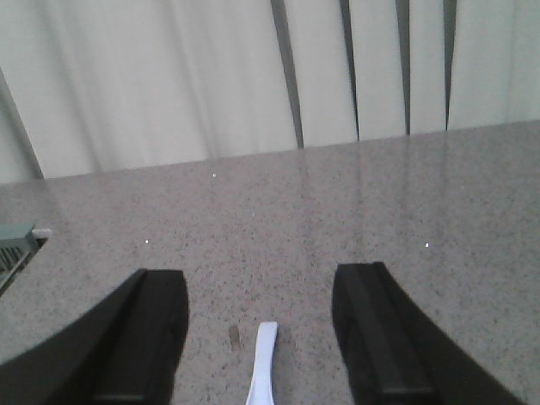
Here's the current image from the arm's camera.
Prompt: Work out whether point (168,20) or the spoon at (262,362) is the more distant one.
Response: Point (168,20)

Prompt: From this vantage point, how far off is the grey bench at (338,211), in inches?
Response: ~21.9 in

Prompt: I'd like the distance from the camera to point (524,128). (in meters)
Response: ~0.674 m

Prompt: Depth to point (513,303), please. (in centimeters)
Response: ~39.4 cm

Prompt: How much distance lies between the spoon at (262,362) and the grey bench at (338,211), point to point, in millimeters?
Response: ~248 mm

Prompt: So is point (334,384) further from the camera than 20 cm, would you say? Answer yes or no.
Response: Yes

